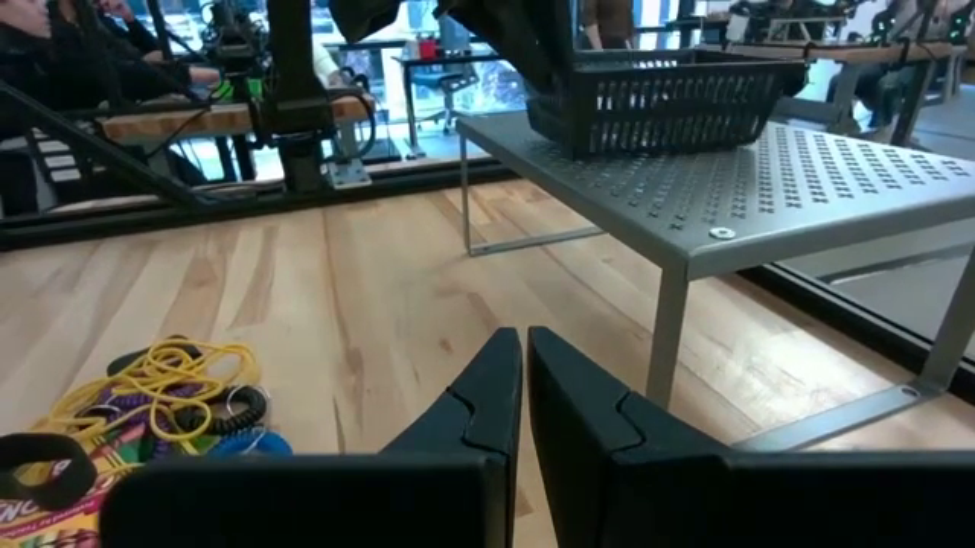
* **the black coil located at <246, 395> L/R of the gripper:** Left
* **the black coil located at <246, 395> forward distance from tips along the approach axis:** 17.4 cm
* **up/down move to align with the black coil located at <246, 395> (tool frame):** Down: 13.0 cm
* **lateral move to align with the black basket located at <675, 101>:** Right: 10.1 cm
